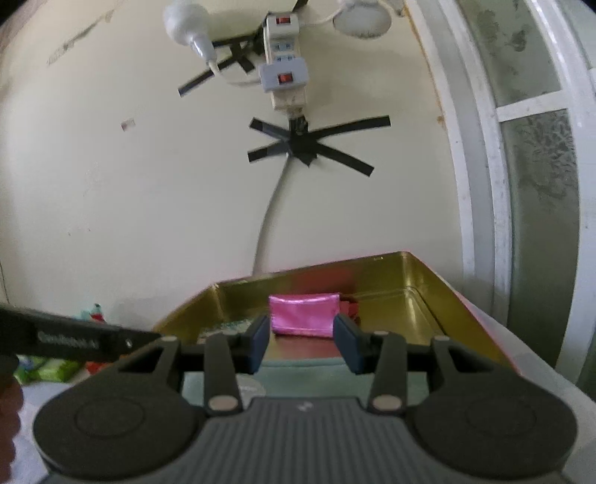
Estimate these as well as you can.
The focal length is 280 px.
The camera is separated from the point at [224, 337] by 3.7 inches.
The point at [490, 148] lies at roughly 14.2 inches from the camera.
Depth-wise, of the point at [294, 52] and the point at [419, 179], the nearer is the point at [294, 52].
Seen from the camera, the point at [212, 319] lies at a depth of 15.8 inches.
